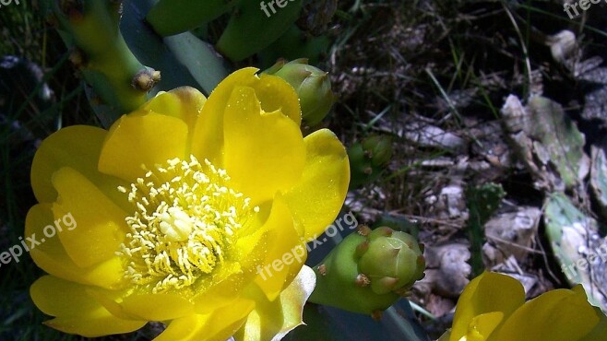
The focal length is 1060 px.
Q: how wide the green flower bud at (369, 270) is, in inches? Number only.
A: 0.7
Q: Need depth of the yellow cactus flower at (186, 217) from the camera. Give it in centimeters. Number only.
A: 25.1
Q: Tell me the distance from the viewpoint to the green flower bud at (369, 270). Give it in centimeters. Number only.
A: 22.7
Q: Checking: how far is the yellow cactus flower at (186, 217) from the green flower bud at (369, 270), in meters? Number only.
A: 0.051
